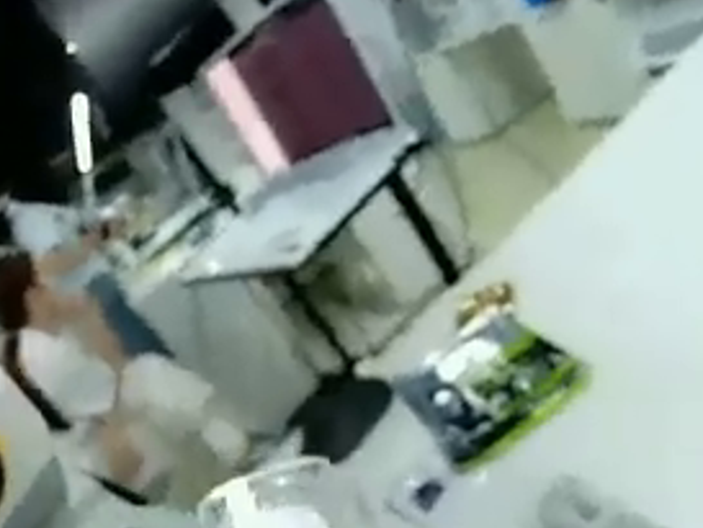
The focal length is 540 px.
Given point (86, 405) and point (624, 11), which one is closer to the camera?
point (86, 405)

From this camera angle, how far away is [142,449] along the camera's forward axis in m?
1.283

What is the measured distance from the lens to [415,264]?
84.20 inches

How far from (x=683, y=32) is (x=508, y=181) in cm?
134.1

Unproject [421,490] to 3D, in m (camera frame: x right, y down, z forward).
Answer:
(0.050, 0.154, 0.349)

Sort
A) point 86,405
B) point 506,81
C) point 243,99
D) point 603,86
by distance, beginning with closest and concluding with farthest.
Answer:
point 243,99
point 86,405
point 603,86
point 506,81

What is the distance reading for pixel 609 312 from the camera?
0.396 meters

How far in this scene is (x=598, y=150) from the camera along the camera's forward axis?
2.179ft

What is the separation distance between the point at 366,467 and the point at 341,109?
478mm

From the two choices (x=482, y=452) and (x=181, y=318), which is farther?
(x=181, y=318)

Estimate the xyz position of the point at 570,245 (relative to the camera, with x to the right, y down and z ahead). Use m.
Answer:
(0.218, -0.021, 0.513)

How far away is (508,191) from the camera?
2.641 m

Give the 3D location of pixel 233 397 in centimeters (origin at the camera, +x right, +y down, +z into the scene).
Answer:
(-40.3, 45.8, 179.9)

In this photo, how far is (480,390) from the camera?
40.4cm

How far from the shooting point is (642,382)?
31.7 centimetres

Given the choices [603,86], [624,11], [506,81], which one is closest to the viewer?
[624,11]

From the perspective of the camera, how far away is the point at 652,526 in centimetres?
20.1

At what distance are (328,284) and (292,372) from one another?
1.871ft

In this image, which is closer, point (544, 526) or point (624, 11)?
point (544, 526)

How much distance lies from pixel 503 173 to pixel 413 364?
258.5 cm

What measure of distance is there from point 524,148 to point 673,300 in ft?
9.513

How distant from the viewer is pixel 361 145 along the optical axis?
0.706 m

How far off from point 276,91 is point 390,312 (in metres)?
1.528
